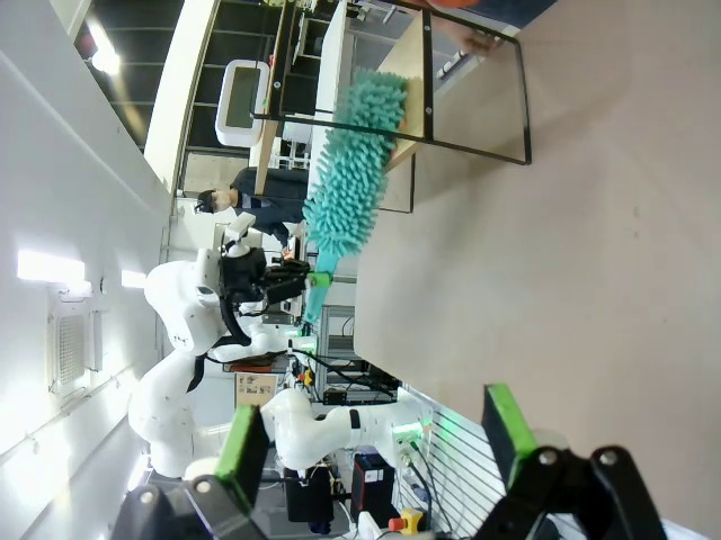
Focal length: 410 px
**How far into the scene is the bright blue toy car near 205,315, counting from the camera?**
I can't tell, because I don't see any bright blue toy car.

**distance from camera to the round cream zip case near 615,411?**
This photo doesn't show any round cream zip case.

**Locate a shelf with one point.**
427,107

